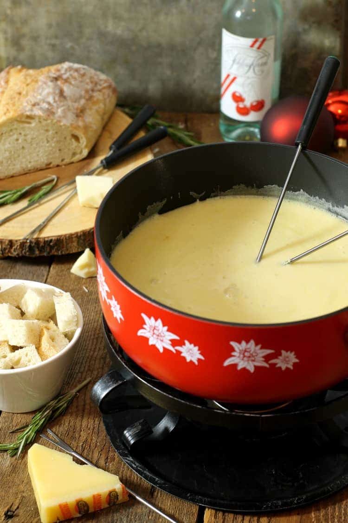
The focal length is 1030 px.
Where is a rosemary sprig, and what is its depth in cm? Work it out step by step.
Pixel: (170, 127)
Edge pixels: (119, 105), (200, 143)
Apparent size = sqrt((200 - 119)^2 + (143 - 105)^2) = 89 px
True size ≈ 10.8 cm
Distance = focal length * true size / apparent size = 1030 * 10.8 / 89 = 125.0 cm
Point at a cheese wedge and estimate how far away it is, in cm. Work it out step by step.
Pixel: (92, 189)
Edge pixels: (78, 198), (112, 178)
Apparent size = sqrt((112 - 78)^2 + (198 - 178)^2) = 39 px
True size ≈ 4.1 cm
Distance = focal length * true size / apparent size = 1030 * 4.1 / 39 = 108.3 cm
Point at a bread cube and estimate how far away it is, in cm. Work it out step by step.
Pixel: (50, 341)
Edge pixels: (44, 360), (55, 325)
Apparent size = sqrt((55 - 44)^2 + (360 - 325)^2) = 37 px
True size ≈ 3.2 cm
Distance = focal length * true size / apparent size = 1030 * 3.2 / 37 = 89.1 cm
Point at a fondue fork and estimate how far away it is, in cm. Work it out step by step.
Pixel: (306, 130)
Edge pixels: (256, 262), (334, 56)
Apparent size = sqrt((334 - 256)^2 + (262 - 56)^2) = 220 px
True size ≈ 18.6 cm
Distance = focal length * true size / apparent size = 1030 * 18.6 / 220 = 87.1 cm
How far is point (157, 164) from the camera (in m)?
0.900
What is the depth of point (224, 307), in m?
0.823
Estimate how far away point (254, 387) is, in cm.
76.4
